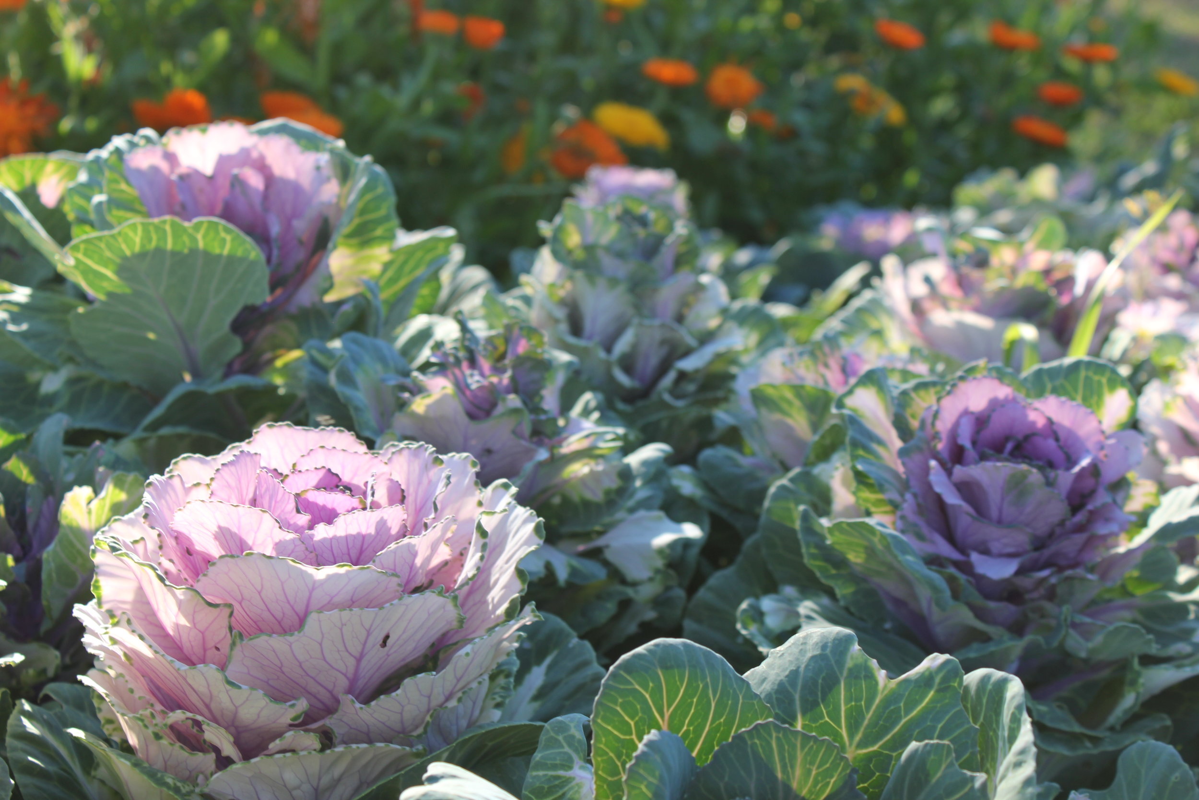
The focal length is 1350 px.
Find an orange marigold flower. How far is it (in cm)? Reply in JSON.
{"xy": [300, 111], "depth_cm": 93.0}
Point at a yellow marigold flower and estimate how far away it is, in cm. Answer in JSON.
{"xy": [631, 125], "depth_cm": 112.4}
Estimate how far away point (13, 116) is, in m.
0.78
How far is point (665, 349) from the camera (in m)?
0.59
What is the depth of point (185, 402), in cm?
50.7
